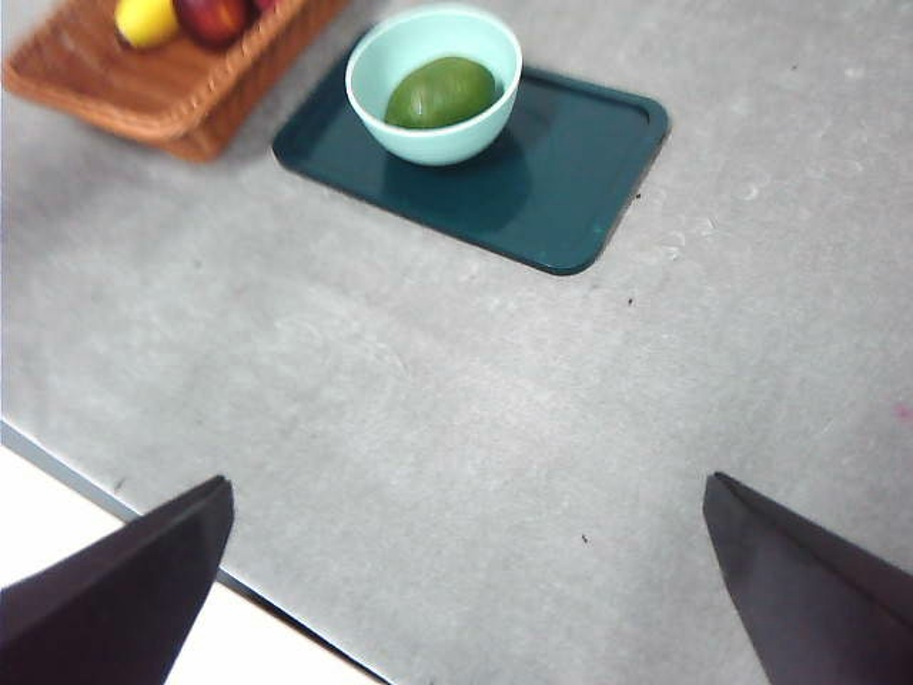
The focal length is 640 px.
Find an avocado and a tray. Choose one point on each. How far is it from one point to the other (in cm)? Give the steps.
Avocado: pixel (438, 92), depth ≈ 43.2 cm
Tray: pixel (571, 170), depth ≈ 45.4 cm
Difference across the image ≈ 10.4 cm
Depth difference = 45.4 - 43.2 = 2.2 cm
Total distance = √(difference across the image² + depth difference²) = √(10.4² + 2.2²) = 10.6 cm
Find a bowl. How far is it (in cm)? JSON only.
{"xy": [375, 64], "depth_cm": 45.2}
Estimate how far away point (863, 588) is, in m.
0.080
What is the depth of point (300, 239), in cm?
45.5
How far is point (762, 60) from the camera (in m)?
0.487
